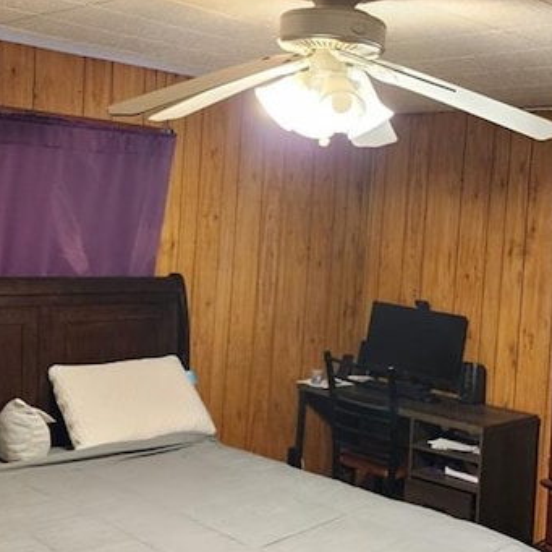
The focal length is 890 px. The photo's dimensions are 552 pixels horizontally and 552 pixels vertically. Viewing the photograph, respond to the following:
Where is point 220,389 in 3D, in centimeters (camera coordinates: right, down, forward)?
(-29, 59, 474)

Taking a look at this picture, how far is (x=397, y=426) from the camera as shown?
14.2 ft

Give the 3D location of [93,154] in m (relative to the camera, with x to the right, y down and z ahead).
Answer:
(-0.82, -0.55, 4.04)

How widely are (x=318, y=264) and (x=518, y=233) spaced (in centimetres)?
117

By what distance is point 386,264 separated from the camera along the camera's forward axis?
5278 millimetres

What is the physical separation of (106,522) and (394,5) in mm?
1823

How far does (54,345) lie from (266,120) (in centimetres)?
169

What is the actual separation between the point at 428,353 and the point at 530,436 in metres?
0.69

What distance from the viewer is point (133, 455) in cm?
353

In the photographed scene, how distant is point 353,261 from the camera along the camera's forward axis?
5325mm

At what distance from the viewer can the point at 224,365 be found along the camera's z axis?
4.74 metres

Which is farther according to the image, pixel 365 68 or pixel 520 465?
pixel 520 465

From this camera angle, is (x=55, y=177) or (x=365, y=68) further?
(x=55, y=177)

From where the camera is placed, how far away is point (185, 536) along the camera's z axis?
2.69 meters

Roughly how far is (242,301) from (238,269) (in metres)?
0.18

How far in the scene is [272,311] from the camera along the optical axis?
4.95 m

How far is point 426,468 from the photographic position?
433cm

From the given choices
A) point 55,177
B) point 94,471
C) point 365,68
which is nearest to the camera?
point 365,68

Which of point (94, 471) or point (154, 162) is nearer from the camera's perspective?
point (94, 471)

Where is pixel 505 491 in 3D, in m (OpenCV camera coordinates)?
(1.11, 1.04, 4.28)

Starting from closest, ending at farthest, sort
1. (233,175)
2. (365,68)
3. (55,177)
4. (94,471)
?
1. (365,68)
2. (94,471)
3. (55,177)
4. (233,175)

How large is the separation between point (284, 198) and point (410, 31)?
1963 millimetres

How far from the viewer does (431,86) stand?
2559 mm
